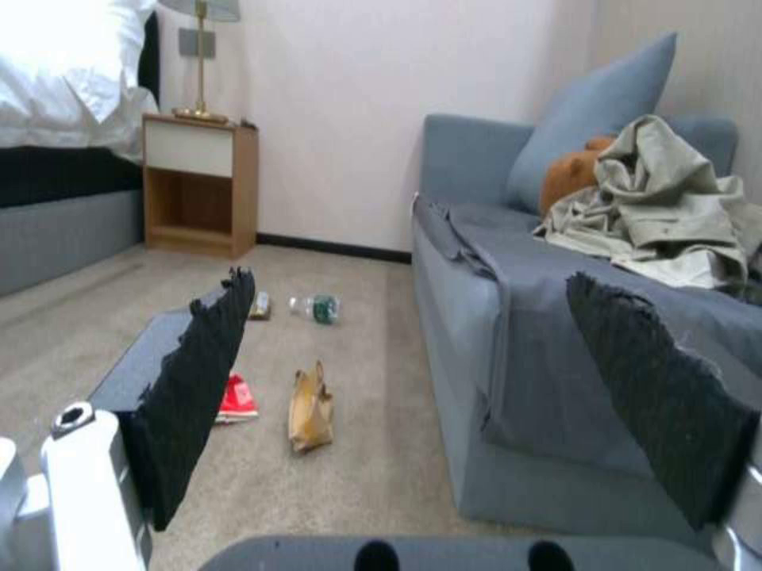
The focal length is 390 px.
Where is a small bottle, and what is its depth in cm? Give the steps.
Pixel: (321, 308)
Edge pixels: (289, 305), (338, 311)
Apparent size = sqrt((338 - 289)^2 + (311 - 305)^2) = 49 px
True size: about 16.9 cm
Distance from the camera = focal length * true size / apparent size = 390 * 16.9 / 49 = 134.5 cm
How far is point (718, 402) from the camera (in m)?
0.07
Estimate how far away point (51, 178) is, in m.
1.27
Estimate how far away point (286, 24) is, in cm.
189.0
